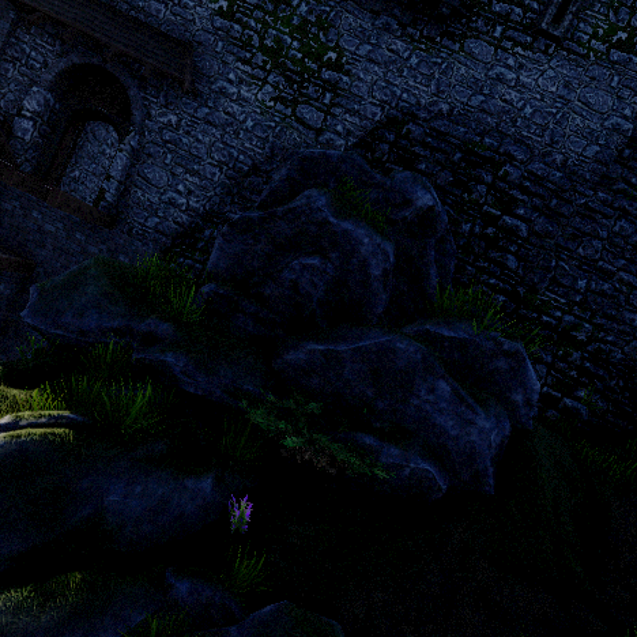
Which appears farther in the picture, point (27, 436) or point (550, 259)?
point (550, 259)

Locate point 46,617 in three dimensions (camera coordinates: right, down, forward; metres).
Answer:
(-3.05, 3.36, 4.45)

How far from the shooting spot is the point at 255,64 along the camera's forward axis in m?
13.0

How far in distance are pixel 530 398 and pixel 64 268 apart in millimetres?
13001

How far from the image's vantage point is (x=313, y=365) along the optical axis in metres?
8.05

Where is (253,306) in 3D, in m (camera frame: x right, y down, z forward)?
(-1.37, -0.22, 8.98)

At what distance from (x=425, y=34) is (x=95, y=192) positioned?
13.5m

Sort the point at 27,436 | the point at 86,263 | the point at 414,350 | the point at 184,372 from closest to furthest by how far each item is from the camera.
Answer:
the point at 27,436
the point at 184,372
the point at 414,350
the point at 86,263

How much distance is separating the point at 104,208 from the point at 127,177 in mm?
1186

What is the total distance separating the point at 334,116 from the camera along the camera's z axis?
1310 centimetres

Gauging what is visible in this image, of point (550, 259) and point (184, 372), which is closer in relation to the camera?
point (184, 372)

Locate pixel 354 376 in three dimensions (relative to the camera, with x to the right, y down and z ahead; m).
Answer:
(0.62, 1.05, 7.85)

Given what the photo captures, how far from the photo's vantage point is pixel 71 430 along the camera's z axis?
224 inches

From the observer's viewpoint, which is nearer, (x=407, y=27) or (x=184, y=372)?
(x=184, y=372)

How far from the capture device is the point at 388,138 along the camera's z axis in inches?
511

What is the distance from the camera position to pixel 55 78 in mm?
12833

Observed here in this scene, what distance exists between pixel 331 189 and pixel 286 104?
4.98m

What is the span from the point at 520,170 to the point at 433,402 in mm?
8236

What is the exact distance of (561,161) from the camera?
43.6 feet

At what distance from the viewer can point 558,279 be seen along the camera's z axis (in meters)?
12.7

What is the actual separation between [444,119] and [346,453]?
10429mm

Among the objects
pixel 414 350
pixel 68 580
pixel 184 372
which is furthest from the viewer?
pixel 414 350

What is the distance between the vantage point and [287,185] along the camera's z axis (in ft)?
35.3
